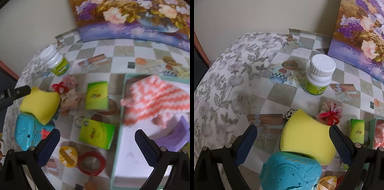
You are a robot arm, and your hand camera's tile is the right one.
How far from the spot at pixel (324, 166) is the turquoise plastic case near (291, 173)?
About 0.120 meters, straight-line.

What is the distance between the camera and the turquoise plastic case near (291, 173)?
It's 0.096 meters away.

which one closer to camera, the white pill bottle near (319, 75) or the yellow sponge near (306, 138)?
The yellow sponge, I think.

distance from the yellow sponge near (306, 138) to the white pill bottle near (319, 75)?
I'd say 0.113 meters.

